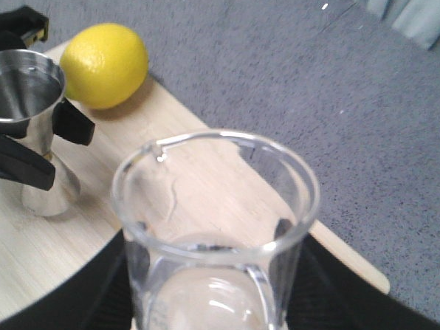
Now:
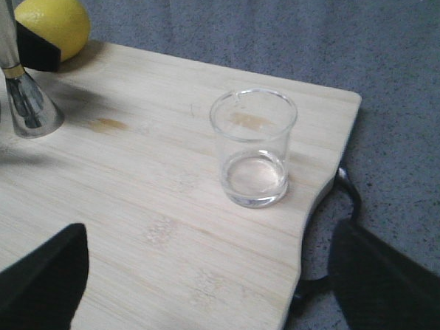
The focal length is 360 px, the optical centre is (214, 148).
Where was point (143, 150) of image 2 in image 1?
hidden
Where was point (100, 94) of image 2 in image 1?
hidden
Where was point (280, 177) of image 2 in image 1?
out of view
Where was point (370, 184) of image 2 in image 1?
out of view
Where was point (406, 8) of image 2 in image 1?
out of view
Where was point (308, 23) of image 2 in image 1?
[375, 124]
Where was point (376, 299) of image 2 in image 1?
on the gripper
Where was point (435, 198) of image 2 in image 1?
out of view
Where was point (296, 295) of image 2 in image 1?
out of view
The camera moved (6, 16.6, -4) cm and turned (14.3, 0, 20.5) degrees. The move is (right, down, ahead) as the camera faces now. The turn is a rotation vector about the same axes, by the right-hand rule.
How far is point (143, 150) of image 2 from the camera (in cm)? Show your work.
Same point in image 1: hidden, so can't triangulate
Depth ≈ 27.2 cm
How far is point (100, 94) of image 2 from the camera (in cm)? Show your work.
Same point in image 1: hidden, so can't triangulate
Depth ≈ 33.0 cm
